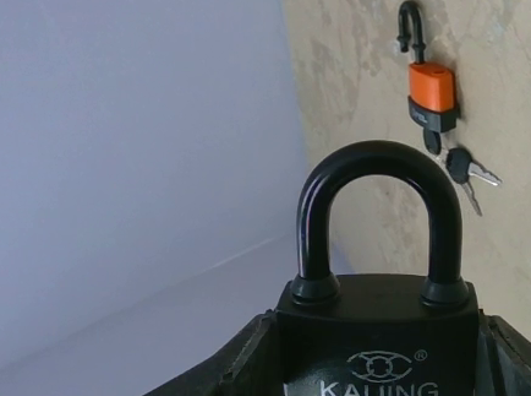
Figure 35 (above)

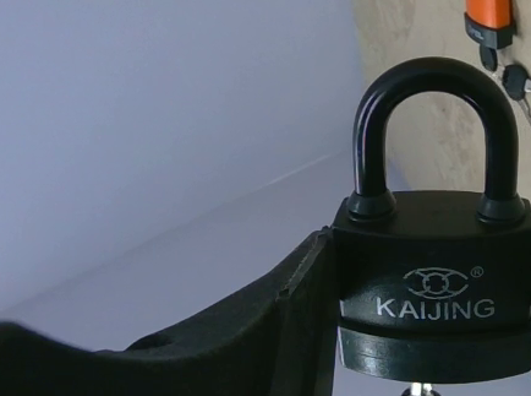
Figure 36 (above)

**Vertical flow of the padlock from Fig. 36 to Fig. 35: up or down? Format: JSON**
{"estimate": "down"}

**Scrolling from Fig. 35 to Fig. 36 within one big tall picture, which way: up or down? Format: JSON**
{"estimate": "down"}

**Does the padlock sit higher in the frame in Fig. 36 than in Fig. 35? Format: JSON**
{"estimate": "yes"}

